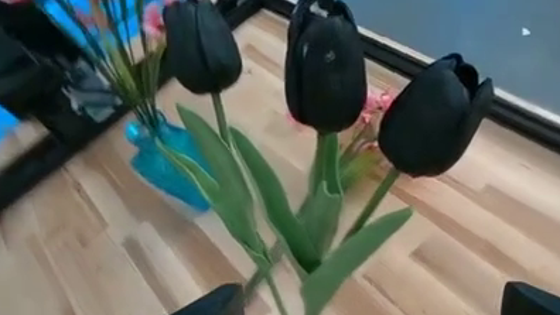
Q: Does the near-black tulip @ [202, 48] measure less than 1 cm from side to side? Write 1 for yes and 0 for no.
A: 0
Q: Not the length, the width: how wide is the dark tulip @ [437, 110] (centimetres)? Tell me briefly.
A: The dark tulip @ [437, 110] is approximately 3.0 cm in width.
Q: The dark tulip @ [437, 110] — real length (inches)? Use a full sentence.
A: The real-world length of the dark tulip @ [437, 110] comes to approximately 1.8 in.
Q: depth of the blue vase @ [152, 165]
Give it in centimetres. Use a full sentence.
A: From the viewpoint of this photo, the blue vase @ [152, 165] is 50.3 cm away.
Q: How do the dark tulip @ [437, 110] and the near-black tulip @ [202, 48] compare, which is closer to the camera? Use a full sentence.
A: Of the dark tulip @ [437, 110] and the near-black tulip @ [202, 48], the lower depth value goes to the dark tulip.
